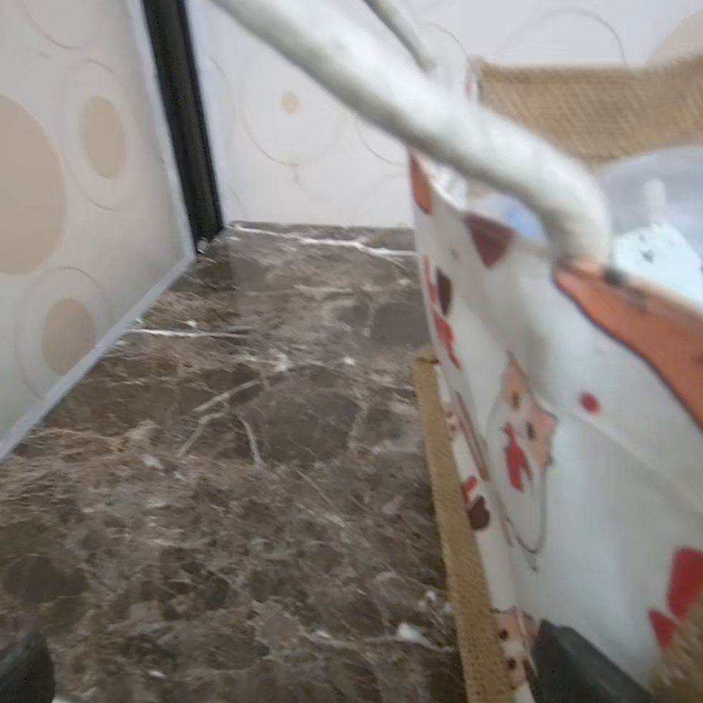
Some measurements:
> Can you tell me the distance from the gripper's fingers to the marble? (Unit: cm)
Approximately 13.5 cm
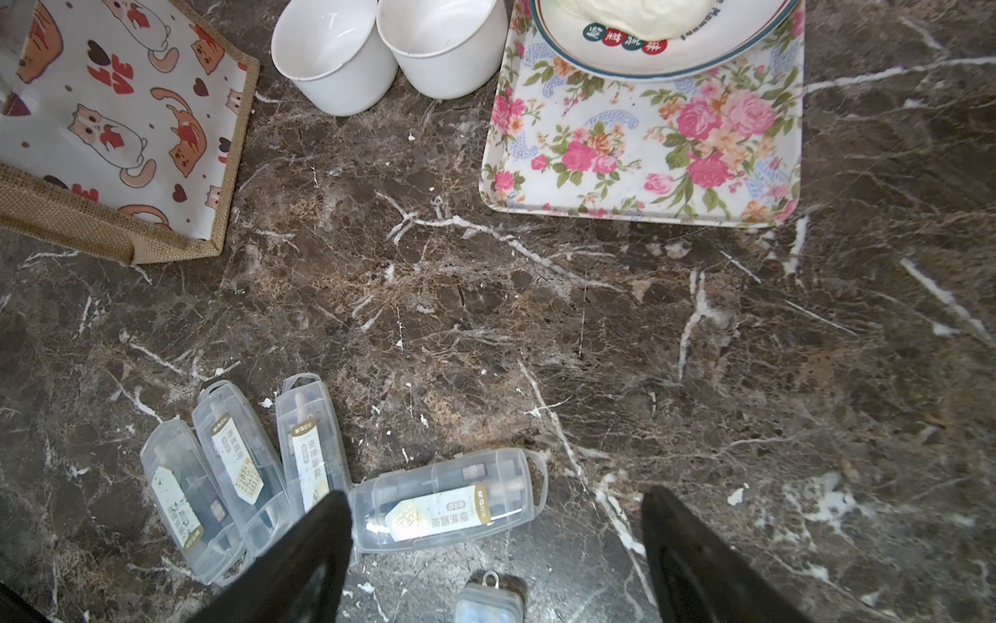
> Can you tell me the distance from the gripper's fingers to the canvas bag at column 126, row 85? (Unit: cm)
Approximately 41.8 cm
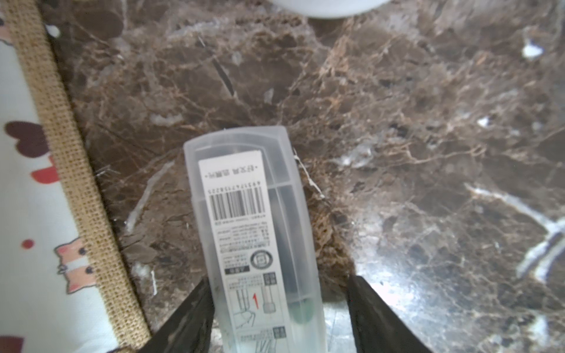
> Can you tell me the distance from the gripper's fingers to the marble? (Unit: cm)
Approximately 10.1 cm
